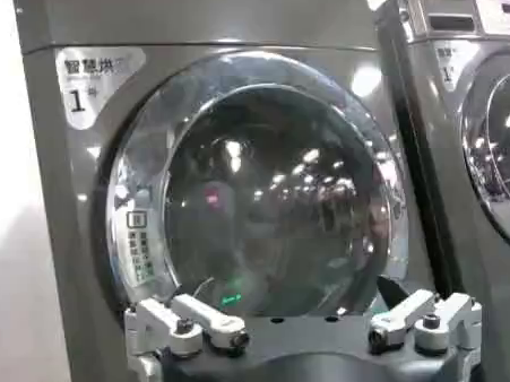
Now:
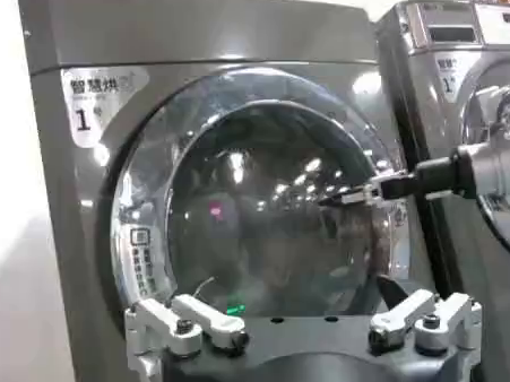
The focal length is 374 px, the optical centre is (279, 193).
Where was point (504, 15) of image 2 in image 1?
[504, 5]
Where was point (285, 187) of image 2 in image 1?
[283, 176]
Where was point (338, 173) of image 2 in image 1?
[337, 163]
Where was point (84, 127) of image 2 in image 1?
[78, 108]
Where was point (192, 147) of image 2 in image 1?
[189, 131]
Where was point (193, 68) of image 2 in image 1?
[191, 50]
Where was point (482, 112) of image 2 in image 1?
[481, 102]
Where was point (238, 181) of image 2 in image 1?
[235, 169]
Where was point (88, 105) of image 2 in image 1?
[83, 86]
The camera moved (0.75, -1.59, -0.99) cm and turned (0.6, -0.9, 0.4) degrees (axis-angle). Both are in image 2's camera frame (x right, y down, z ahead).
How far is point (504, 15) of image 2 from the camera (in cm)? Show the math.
Same point in image 1: (504, 5)
Lens distortion: small
Without the rotation = (504, 5) rotated by (-0.6, 0.9, -0.4) degrees = (510, 7)
Shift in y = 7 − 15 = -8 px, too small to triangulate
Depth ≈ 98.0 cm
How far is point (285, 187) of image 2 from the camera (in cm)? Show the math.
Same point in image 1: (283, 176)
Lens distortion: small
Without the rotation = (283, 176) rotated by (-0.6, 0.9, -0.4) degrees = (289, 180)
Shift in y = 180 − 187 = -7 px, too small to triangulate
Depth ≈ 66.0 cm
